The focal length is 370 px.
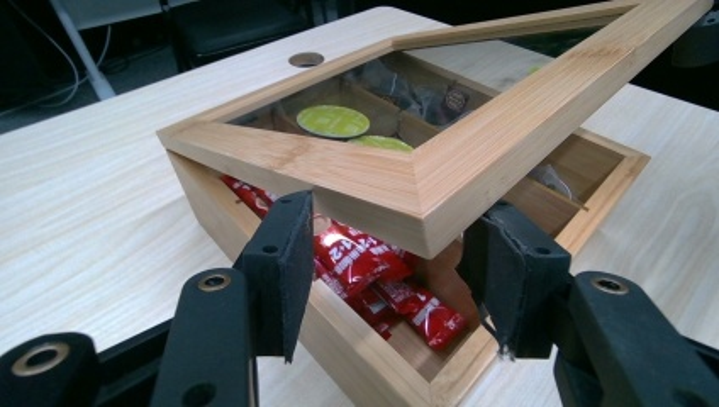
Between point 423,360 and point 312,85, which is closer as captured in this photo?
point 423,360

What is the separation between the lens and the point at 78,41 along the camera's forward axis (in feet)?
5.157

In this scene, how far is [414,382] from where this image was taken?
141mm

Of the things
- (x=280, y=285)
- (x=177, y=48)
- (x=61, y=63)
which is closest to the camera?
(x=280, y=285)

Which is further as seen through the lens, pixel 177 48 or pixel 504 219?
pixel 177 48

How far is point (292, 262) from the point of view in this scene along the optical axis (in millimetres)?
79

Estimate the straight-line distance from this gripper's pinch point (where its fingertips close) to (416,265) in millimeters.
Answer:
119

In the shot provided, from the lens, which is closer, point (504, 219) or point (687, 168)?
point (504, 219)

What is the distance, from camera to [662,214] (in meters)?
0.303

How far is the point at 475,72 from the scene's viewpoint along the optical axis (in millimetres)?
248

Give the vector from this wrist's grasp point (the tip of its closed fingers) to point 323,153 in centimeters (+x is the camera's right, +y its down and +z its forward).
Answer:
(-2.3, -2.6, 2.1)

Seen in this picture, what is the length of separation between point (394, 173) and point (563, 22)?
21.8 cm

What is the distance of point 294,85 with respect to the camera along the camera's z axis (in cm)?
29.0

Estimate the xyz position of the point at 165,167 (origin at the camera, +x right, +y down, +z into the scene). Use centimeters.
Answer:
(-18.4, -3.5, 34.8)

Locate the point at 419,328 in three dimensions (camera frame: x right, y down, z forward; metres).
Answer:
(0.036, 0.075, 0.220)

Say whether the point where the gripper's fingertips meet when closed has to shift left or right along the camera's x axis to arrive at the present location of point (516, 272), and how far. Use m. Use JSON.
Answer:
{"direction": "right", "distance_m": 0.023}

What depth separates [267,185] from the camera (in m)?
0.160

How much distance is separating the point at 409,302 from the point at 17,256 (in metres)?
0.293

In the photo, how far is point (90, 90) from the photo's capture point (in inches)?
66.33

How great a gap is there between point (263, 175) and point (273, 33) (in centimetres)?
114.7

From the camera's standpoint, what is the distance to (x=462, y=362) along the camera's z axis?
0.147 meters

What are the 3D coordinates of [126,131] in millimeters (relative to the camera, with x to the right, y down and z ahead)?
(-249, -77, 390)

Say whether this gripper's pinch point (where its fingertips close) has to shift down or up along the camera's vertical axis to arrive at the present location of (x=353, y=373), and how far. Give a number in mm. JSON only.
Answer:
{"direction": "down", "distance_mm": 72}

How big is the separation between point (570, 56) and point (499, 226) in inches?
4.80

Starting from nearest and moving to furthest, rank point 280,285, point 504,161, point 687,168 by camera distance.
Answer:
point 280,285 → point 504,161 → point 687,168

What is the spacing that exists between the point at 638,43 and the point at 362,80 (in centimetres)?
20.0

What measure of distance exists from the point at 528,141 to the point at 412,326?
156mm
